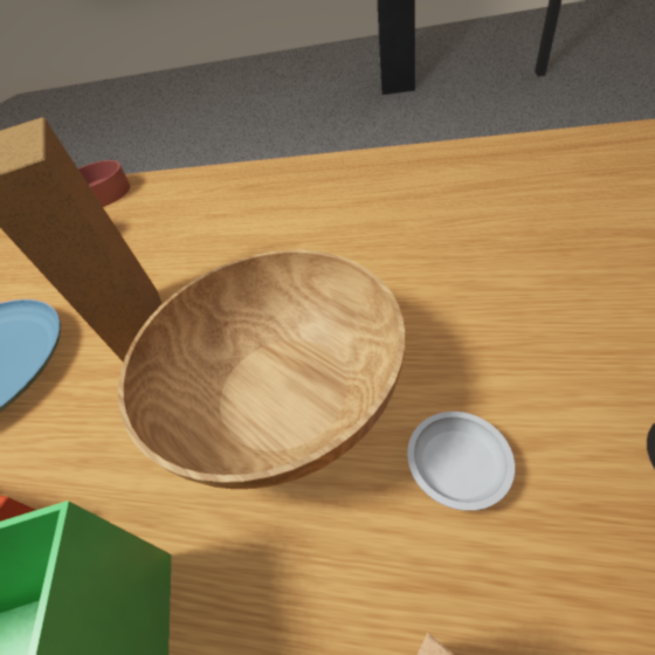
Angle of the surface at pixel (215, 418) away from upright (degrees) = 54
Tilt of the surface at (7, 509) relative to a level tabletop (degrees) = 89
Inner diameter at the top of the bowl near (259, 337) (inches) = 6.8
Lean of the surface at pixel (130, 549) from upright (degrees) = 0
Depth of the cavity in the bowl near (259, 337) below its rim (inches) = 2.3
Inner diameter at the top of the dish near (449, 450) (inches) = 2.0
